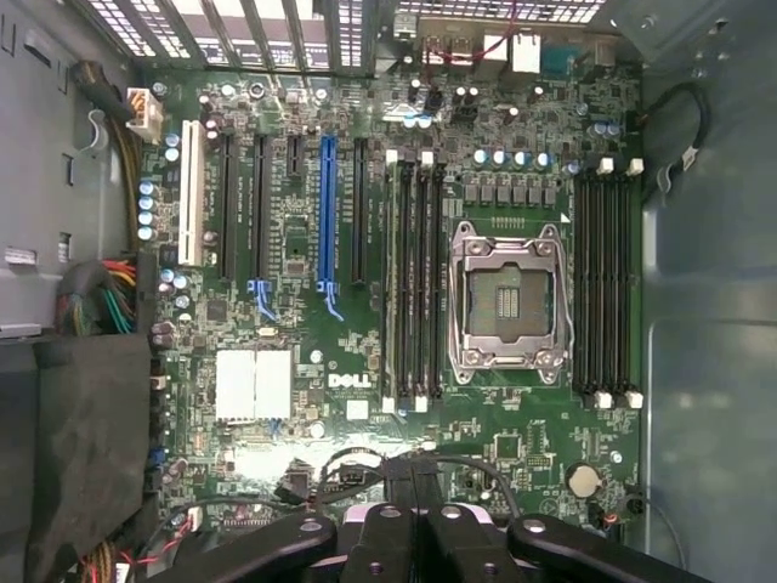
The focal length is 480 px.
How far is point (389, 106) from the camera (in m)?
0.308
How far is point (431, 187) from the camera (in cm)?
30.6
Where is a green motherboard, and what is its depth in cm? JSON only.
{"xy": [328, 318], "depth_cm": 30.2}
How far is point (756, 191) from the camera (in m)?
0.230
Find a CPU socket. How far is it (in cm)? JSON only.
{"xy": [508, 309], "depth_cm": 30.8}
